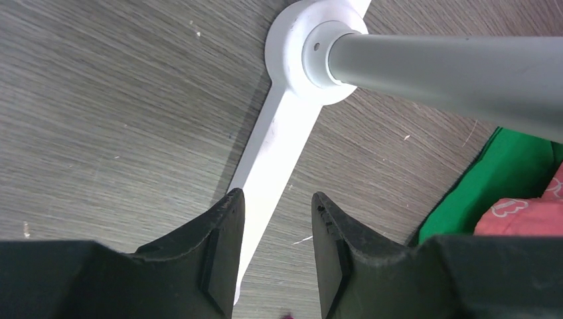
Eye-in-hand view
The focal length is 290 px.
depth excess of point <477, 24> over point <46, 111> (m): 0.089
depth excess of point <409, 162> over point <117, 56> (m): 0.115
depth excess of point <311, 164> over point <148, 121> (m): 0.056
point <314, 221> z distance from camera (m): 0.128
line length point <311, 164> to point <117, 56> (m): 0.140
